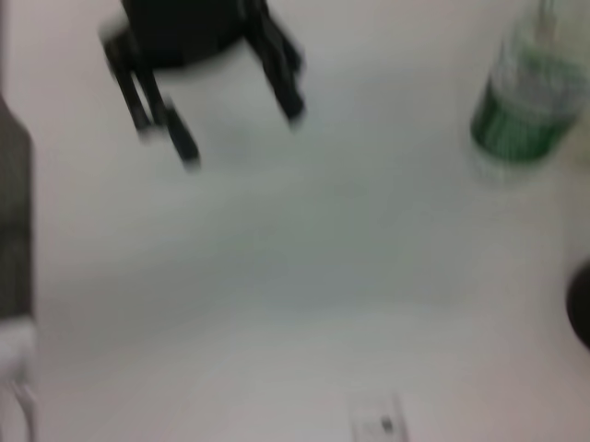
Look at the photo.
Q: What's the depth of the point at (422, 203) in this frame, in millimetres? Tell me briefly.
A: It's 384 mm away.
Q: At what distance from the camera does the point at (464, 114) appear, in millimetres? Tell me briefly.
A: Roughly 417 mm.
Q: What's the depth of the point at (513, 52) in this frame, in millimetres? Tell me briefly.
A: That's 299 mm.
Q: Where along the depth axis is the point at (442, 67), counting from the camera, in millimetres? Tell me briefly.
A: Somewhere near 438 mm.
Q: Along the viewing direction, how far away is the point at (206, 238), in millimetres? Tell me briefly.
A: Around 378 mm.
